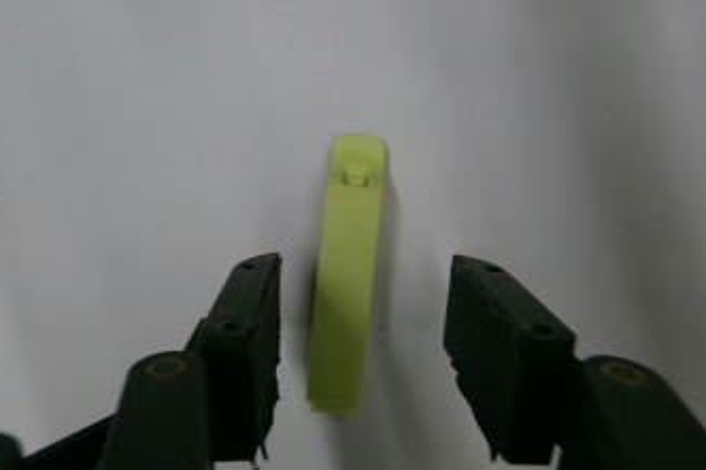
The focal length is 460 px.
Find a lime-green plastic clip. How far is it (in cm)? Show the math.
Position in the image: (354, 194)
Edge pixels: (332, 411), (360, 136)
Size in the image = sqrt((360 - 332)**2 + (411 - 136)**2) = 276 px
Physical size ~ 6.7 cm
Distance = focal length * physical size / size in the image = 460 * 6.7 / 276 = 11.2 cm
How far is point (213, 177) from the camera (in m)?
0.119
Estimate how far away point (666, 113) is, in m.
0.111
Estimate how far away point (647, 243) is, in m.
0.112
